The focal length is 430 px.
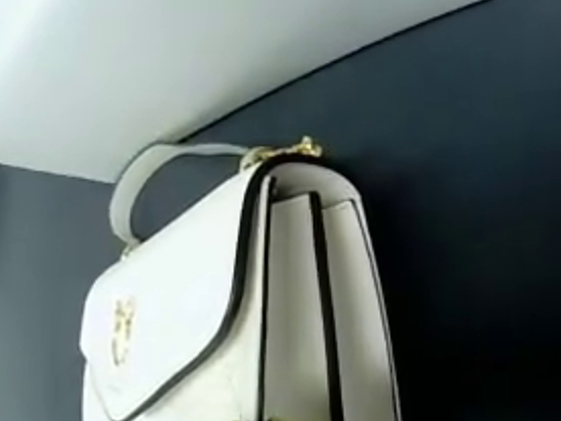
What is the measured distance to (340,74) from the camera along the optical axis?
0.724ft

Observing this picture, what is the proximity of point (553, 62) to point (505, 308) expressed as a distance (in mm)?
106

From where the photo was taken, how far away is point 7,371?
51.8 cm

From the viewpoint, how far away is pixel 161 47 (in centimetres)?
20.2

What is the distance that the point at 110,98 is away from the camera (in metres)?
0.23

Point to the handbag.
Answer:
(192, 326)

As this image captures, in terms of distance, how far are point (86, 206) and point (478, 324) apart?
1.157ft

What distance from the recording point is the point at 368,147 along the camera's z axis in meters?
0.20

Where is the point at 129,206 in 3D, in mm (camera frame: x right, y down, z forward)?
(-117, -5, 320)

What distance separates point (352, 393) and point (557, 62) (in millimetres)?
159

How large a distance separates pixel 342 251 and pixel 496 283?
0.214 feet

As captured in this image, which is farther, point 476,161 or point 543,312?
point 476,161

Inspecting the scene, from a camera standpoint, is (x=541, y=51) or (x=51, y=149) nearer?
(x=541, y=51)

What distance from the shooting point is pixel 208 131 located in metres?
0.28

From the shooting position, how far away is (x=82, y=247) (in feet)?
1.24

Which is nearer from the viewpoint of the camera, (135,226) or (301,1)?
(301,1)

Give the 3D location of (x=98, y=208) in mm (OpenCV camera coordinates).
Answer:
(-164, -4, 365)

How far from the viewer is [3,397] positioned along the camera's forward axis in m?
0.53
